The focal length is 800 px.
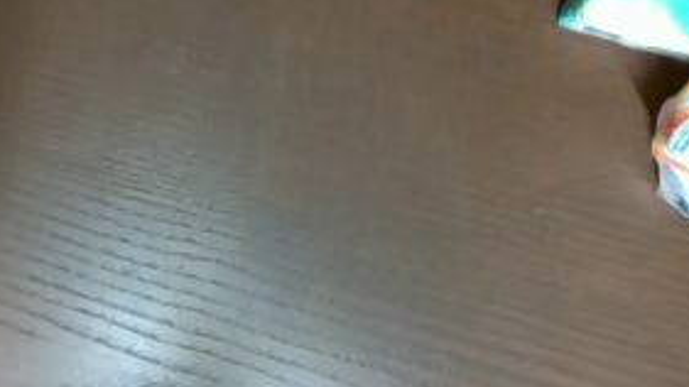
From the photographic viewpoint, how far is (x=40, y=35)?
288 millimetres

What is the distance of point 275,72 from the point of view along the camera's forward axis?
299 millimetres

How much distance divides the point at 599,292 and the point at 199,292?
0.16m

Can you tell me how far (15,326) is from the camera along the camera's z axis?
0.31m

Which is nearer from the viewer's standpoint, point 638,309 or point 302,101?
point 302,101

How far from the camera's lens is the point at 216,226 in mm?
307

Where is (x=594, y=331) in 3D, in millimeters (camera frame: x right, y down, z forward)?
(98, 54, 329)

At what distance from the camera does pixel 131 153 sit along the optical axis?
0.30m

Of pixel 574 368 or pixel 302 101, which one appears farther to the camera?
pixel 574 368

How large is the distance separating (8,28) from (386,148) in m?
0.15

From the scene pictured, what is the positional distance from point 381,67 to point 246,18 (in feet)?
0.18

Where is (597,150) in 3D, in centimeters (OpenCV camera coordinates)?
(9.5, -1.7, 31.6)

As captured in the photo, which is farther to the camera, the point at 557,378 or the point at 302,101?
the point at 557,378

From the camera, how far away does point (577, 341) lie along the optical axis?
1.079 feet

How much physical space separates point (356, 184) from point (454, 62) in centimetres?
5.9

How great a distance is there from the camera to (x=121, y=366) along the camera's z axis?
314 mm

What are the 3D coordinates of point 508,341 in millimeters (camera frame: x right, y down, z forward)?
(64, 58, 326)

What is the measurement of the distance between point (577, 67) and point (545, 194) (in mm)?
50

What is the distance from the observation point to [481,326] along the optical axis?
324mm

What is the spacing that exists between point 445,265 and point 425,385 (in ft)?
0.16

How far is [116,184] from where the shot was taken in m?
0.30
